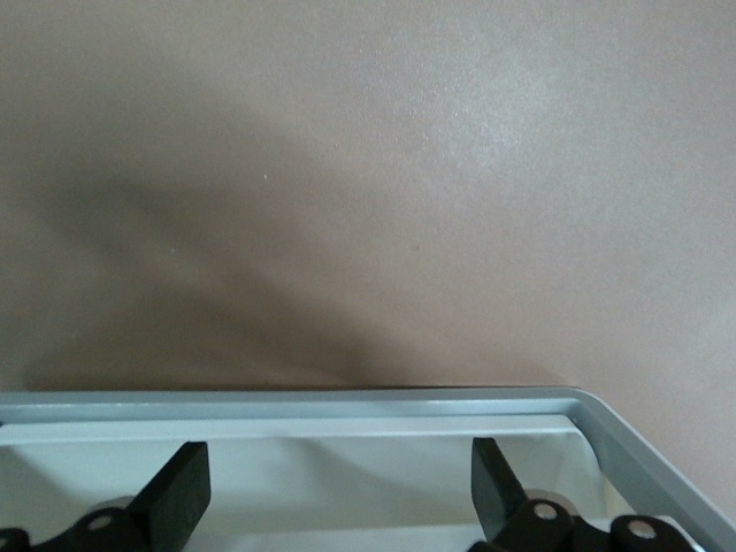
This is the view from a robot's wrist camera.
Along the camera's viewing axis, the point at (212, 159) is 6.8 inches out.
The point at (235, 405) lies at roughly 7.6 inches from the camera.
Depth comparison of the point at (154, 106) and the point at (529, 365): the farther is the point at (529, 365).
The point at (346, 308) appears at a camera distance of 7.8 inches.
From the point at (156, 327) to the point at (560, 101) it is 7.6 inches.
